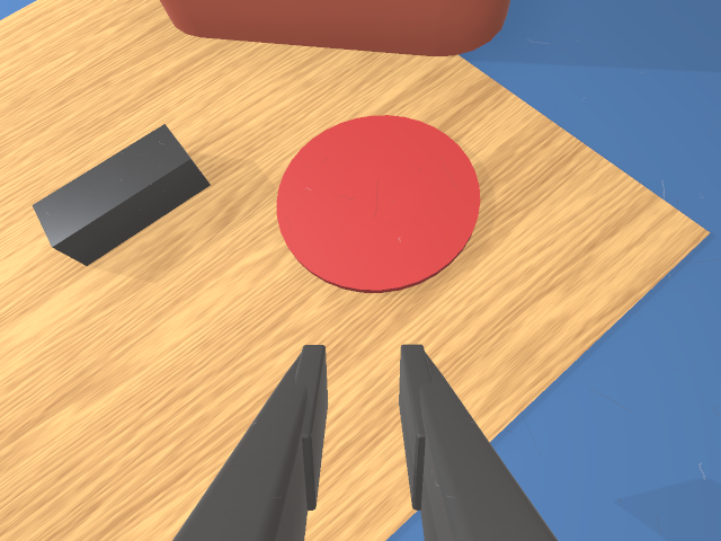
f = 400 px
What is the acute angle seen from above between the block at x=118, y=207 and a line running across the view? approx. 37°
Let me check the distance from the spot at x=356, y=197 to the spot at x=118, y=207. approx. 4 in
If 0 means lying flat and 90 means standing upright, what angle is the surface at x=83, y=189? approx. 0°
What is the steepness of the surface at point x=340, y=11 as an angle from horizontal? approx. 90°
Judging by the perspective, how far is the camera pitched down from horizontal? approx. 67°
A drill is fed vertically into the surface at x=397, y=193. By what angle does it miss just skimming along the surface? approx. 90°
